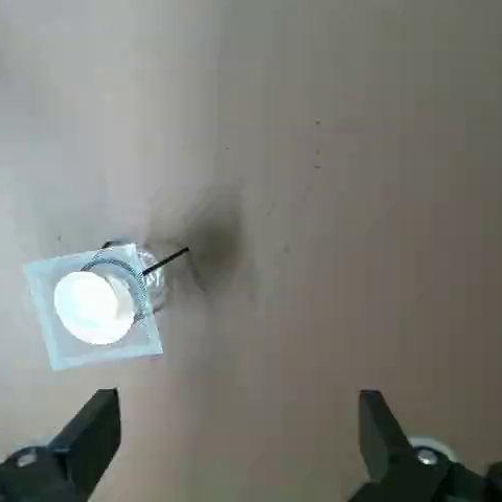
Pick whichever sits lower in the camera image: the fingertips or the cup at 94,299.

the fingertips

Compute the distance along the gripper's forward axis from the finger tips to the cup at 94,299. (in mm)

263 millimetres

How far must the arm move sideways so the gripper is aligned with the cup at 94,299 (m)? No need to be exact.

left: 0.17 metres

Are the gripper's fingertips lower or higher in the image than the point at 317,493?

higher

